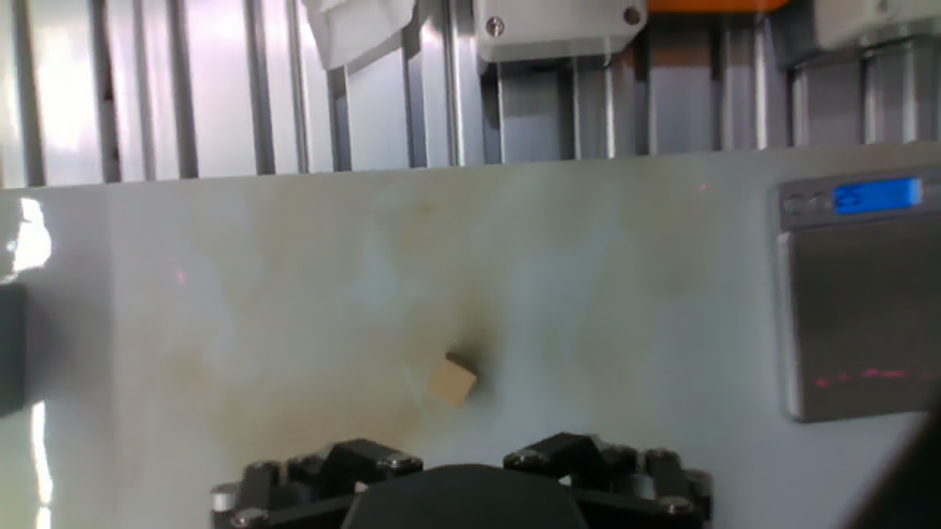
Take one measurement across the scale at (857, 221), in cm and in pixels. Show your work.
True size ≈ 12.3 cm
Edges: (858, 175), (858, 416)
Size in pixels = 416 − 175 = 241 px
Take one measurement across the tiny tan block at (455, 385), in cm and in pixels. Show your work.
True size ≈ 2.1 cm
Edges: (434, 373), (468, 393)
Size in pixels = √((468 − 434)² + (393 − 373)²) = 39 px
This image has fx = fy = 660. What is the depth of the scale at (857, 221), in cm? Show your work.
Distance from the camera = focal length × true size ÷ size in pixels = 660 × 12.3 ÷ 241 = 33.7 cm
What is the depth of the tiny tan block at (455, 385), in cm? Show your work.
Distance from the camera = focal length × true size ÷ size in pixels = 660 × 2.1 ÷ 39 = 35.5 cm
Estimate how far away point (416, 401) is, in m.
0.35
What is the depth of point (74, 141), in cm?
34.1
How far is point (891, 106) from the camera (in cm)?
34.8
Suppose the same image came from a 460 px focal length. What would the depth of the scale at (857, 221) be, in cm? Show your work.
Distance from the camera = focal length × true size ÷ size in pixels = 460 × 12.3 ÷ 241 = 23.5 cm
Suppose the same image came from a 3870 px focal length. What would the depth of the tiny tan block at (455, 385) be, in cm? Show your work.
Distance from the camera = focal length × true size ÷ size in pixels = 3870 × 2.1 ÷ 39 = 208.4 cm
